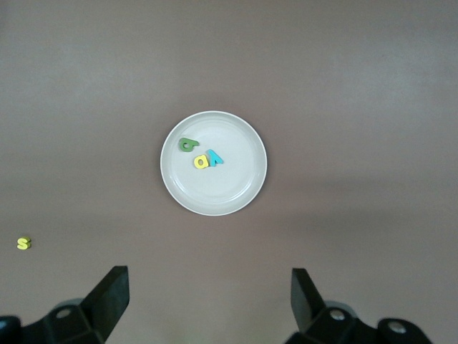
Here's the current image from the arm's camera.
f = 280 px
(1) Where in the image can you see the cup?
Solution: I can't spot any cup.
